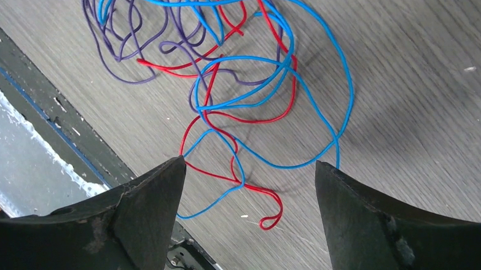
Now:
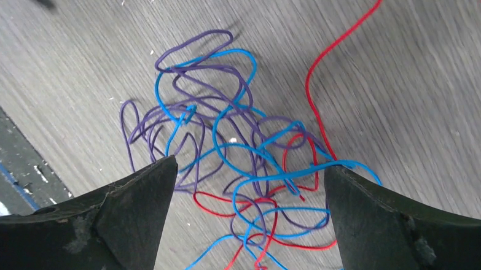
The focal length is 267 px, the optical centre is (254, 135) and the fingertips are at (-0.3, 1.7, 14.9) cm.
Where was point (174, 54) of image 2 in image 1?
out of view
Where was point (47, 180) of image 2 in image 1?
[65, 109]
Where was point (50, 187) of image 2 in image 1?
[69, 116]
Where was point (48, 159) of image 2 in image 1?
[59, 86]
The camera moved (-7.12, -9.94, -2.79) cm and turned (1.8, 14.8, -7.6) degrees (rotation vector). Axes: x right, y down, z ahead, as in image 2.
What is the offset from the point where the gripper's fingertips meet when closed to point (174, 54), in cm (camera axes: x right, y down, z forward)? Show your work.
Same point in image 1: out of view, so can't triangulate
Estimated depth: about 17.4 cm
Right of the camera = (x - centre x) * depth / focal length = (174 - 254) * 17.4 / 267 = -5.2 cm
Down from the camera = (y - centre y) * depth / focal length = (54 - 135) * 17.4 / 267 = -5.3 cm
Offset = (right, down, depth) - fingertips = (-5.2, -5.3, 17.4) - (-0.3, 1.7, 14.9) = (-4.9, -7.0, 2.5) cm
Would closing now pinch that exact spot? no
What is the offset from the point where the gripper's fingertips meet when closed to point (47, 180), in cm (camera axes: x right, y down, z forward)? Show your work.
Same point in image 1: (65, 109)
Lens distortion: small
With the camera's turn undone = (65, 109) rotated by (-1.8, -14.8, 7.6) degrees = (-57, 75)
Parallax in y = 75 - 180 = -105 px
Pixels from centre = 75 - 135 = -60 px
Depth = (focal length * move down - pixels from centre * move ahead) / parallax = (267 * (-9.94) - (-60) * (-2.79)) / (-105) = (-2653.98 - 167.4) / (-105) = -2821.38 / (-105) = 26.9 cm
Right of the camera: about -21.1 cm
Down from the camera: about 4.6 cm
Offset = (right, down, depth) - fingertips = (-21.1, 4.6, 26.9) - (-0.3, 1.7, 14.9) = (-20.8, 2.9, 12.0) cm
Would closing now pinch that exact spot? no
